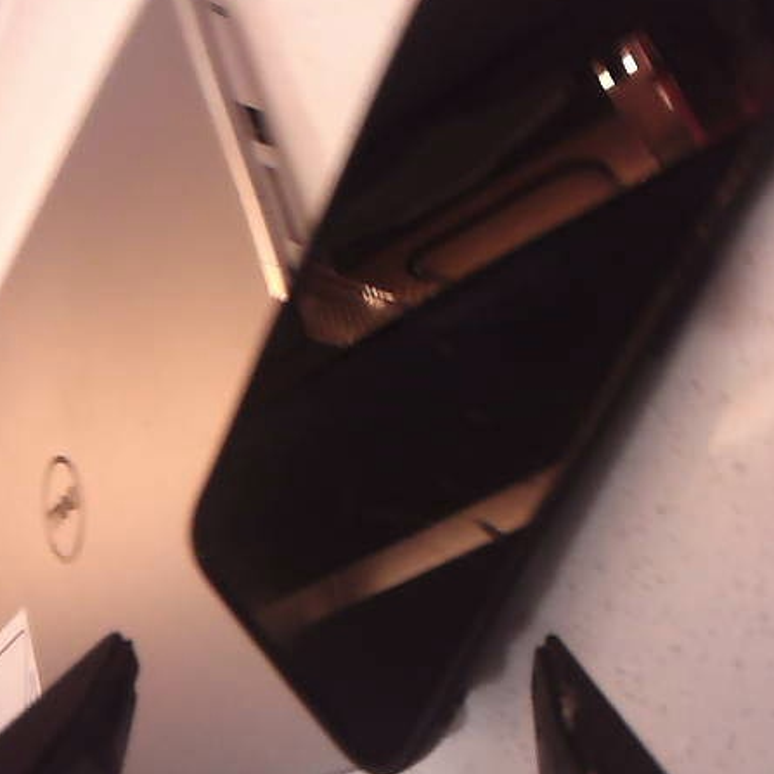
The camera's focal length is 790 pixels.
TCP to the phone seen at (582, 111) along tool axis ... 0.081m
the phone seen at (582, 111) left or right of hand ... right
